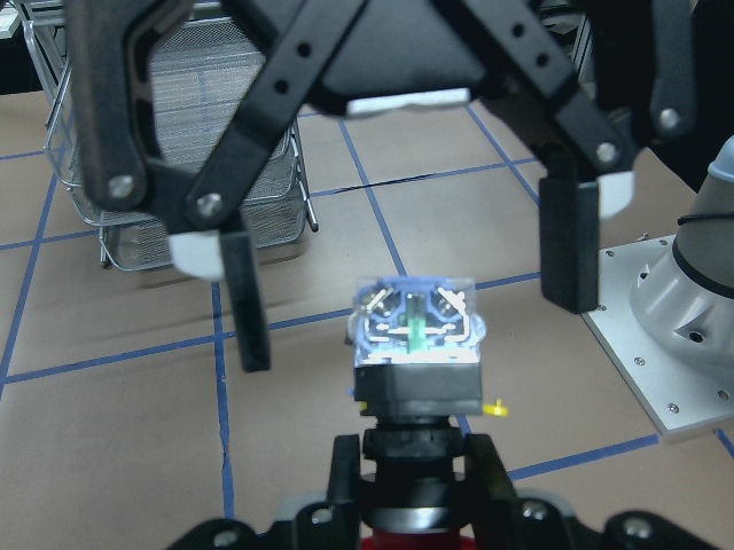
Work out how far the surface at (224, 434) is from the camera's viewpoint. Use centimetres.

54.7 centimetres

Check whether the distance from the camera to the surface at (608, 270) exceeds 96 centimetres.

no

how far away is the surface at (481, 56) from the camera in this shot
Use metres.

0.127 metres

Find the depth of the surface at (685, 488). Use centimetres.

50.6 centimetres

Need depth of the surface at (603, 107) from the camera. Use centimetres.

15.1 centimetres

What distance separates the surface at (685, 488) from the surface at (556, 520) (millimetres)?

499 millimetres

